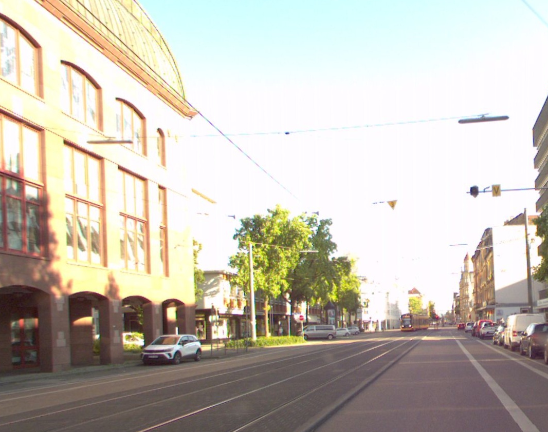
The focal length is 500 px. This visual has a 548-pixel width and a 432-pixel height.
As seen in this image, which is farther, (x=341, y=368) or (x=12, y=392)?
(x=12, y=392)

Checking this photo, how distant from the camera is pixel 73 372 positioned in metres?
26.4

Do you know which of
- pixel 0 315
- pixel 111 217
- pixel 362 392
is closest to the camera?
pixel 362 392

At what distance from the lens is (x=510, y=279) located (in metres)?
67.7

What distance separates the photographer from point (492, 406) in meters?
8.08

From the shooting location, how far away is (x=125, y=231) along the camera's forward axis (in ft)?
103

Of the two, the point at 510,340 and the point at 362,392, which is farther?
the point at 510,340

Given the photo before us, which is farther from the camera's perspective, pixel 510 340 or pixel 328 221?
pixel 328 221

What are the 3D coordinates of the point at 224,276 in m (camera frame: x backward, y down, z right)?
(-59.84, 6.71, -4.91)

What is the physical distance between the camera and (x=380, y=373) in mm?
14391

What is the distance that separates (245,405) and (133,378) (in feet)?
43.0

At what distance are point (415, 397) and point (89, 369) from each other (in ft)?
71.1

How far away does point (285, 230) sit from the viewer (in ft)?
203

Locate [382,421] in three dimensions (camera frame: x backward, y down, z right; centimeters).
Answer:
(-757, 323, 166)

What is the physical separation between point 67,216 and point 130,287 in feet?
16.5

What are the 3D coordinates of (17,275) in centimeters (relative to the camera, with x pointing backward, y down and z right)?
(-2379, 260, -948)

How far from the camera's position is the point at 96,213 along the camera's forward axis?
29347 mm

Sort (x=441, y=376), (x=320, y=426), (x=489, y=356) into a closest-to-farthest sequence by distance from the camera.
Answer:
(x=320, y=426) < (x=441, y=376) < (x=489, y=356)

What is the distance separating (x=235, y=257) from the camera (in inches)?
2341

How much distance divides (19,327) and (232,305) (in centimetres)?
3421

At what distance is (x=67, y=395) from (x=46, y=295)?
8.27 meters

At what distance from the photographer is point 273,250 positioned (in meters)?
59.6

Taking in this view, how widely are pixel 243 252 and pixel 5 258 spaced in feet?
112
